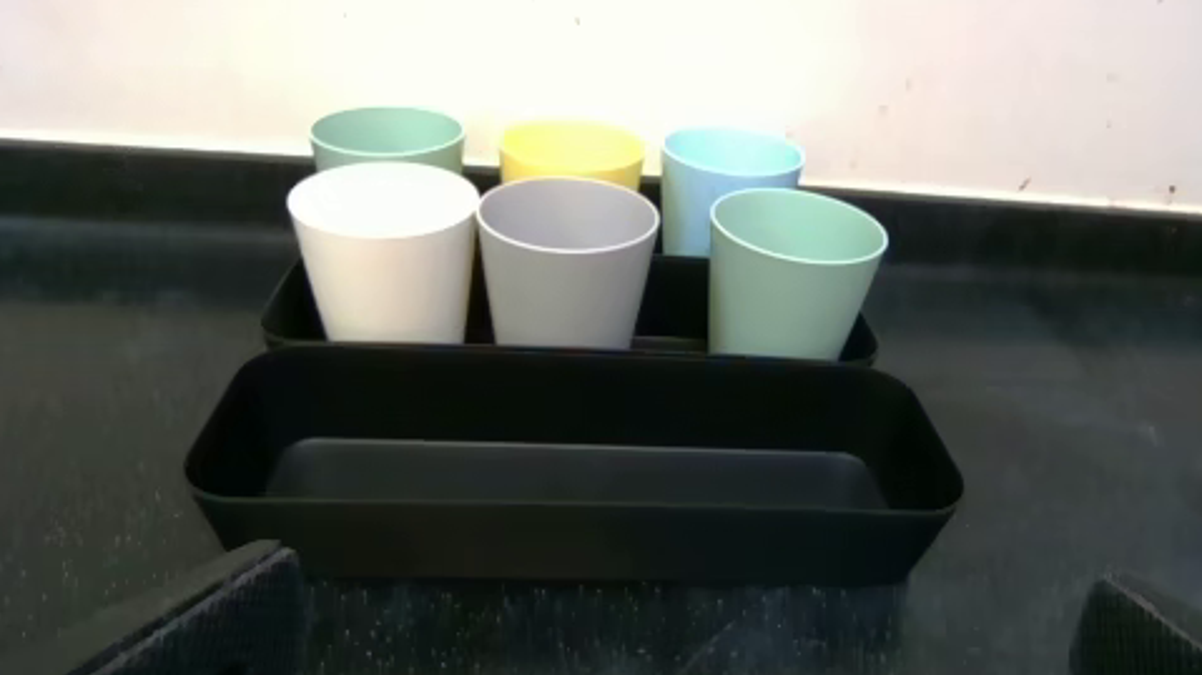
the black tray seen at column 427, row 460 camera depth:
339 mm.
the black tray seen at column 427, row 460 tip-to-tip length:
270 mm.
